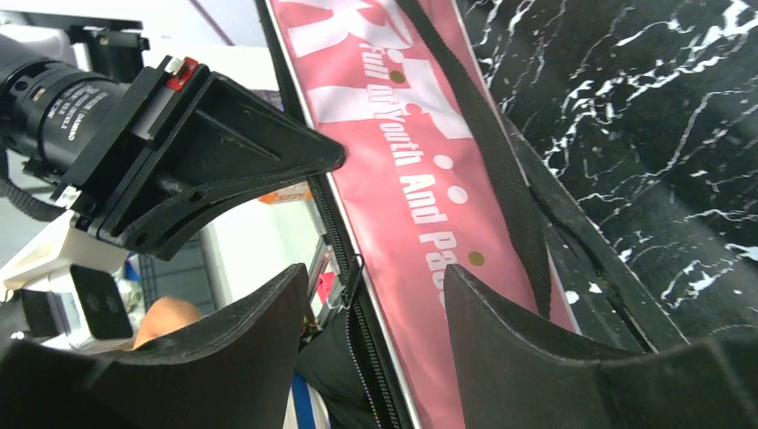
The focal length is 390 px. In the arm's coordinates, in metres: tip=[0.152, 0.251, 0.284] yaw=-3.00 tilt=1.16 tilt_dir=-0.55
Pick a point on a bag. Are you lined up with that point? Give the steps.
Bag: pixel (425, 194)
Spot straight below the gripper: (700, 202)
Error right in the image ≈ -0.048 m
Error up in the image ≈ 0.016 m
Image right, in the arm's axes = (cos(yaw), sin(yaw)) = (cos(-3.00), sin(-3.00)) = (-0.990, -0.141)
Image up, in the arm's axes = (-sin(yaw), cos(yaw)) = (0.141, -0.990)
Move = error right × image right + error up × image up = -0.048 × (-0.990, -0.141) + 0.016 × (0.141, -0.990) = (0.050, -0.009) m
Target = tip + move = (0.152, 0.251) + (0.050, -0.009) = (0.202, 0.242) m
Distance to move = √(0.050² + (-0.009)²) = 0.051 m
Lined up (within 0.02 m)? 0.051 ≥ 0.02, so no
